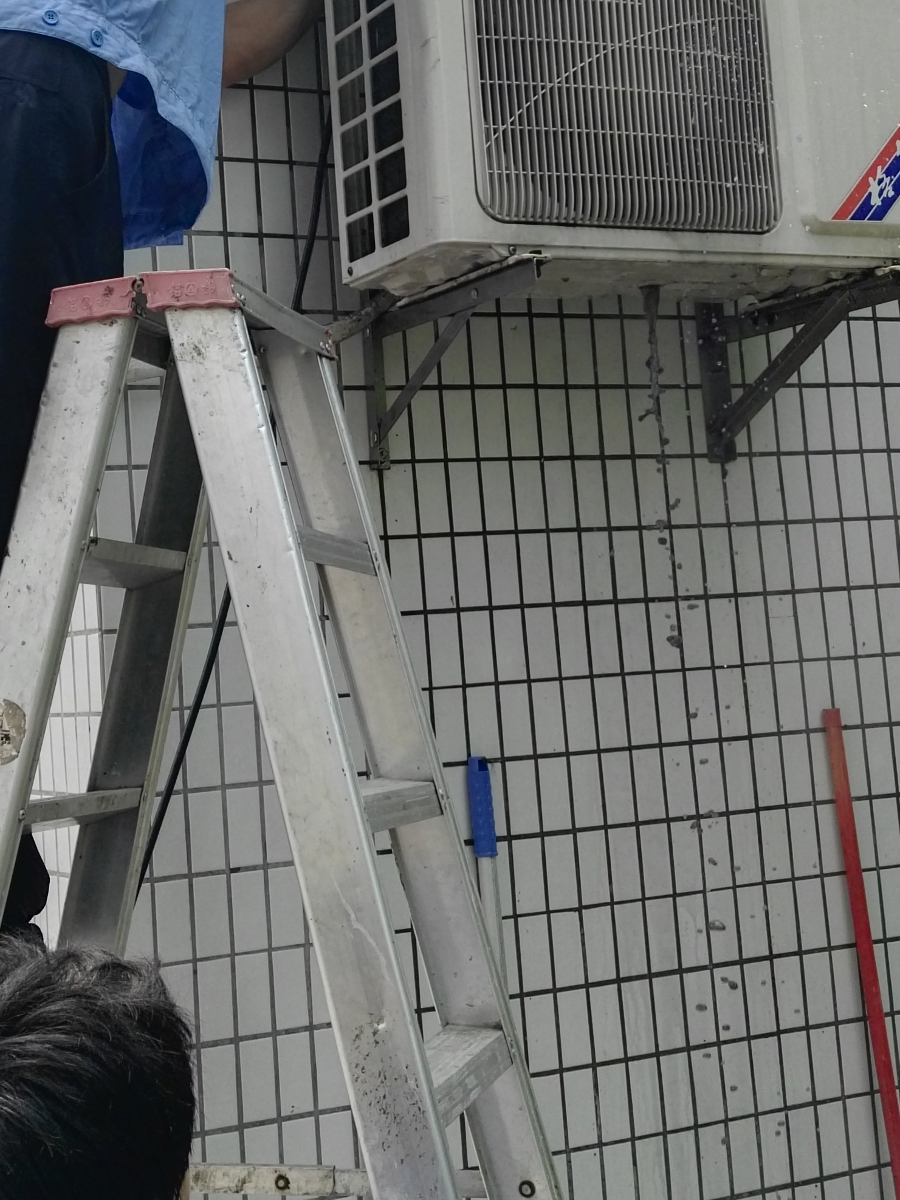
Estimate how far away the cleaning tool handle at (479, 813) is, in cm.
266.6
